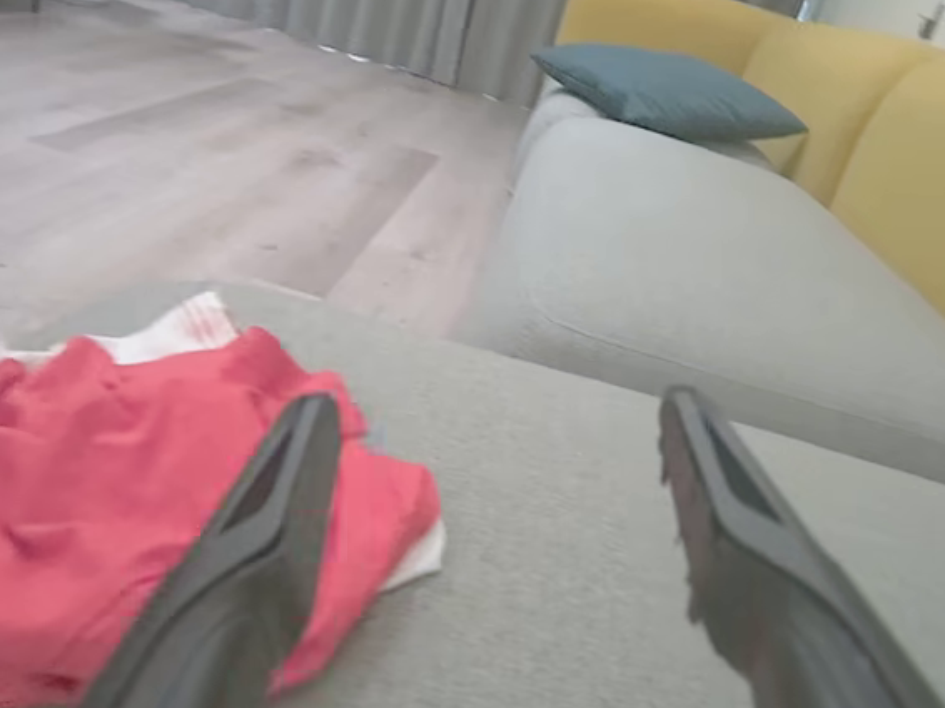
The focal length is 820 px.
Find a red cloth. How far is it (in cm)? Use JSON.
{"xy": [7, 490], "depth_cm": 24.6}
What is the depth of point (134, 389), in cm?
28.0
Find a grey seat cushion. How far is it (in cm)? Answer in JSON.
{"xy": [675, 273], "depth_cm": 79.1}
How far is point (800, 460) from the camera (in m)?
0.486
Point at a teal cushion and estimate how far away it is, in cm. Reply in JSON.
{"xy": [653, 89], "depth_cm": 170.4}
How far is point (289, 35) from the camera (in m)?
3.729
